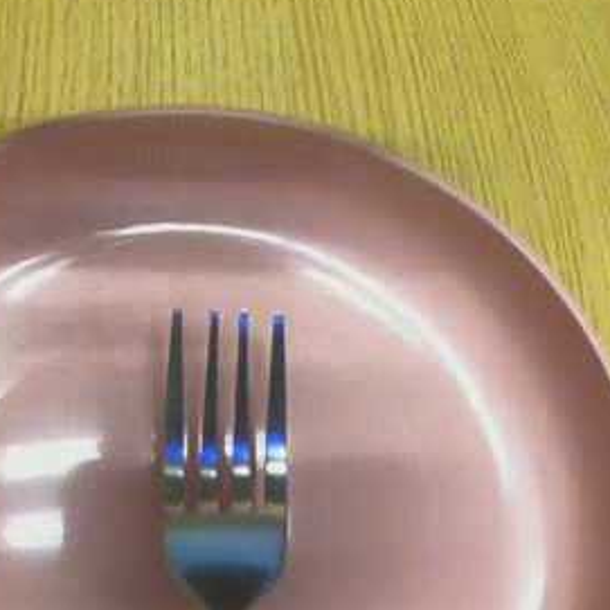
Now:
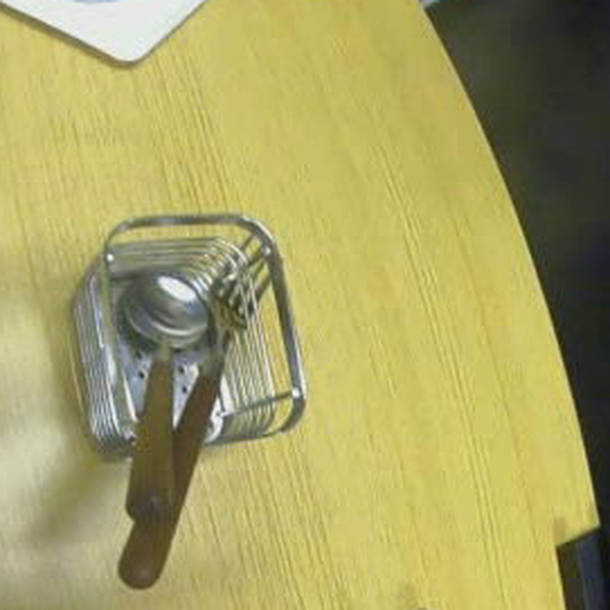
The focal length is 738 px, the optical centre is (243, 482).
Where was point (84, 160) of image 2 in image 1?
out of view
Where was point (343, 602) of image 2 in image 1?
out of view
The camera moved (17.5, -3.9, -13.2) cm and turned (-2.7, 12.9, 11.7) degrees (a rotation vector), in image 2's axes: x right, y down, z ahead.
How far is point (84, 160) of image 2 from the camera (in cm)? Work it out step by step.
Same point in image 1: out of view, so can't triangulate
Depth ≈ 36.6 cm
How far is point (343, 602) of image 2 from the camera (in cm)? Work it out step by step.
Same point in image 1: out of view, so can't triangulate
Depth ≈ 40.9 cm
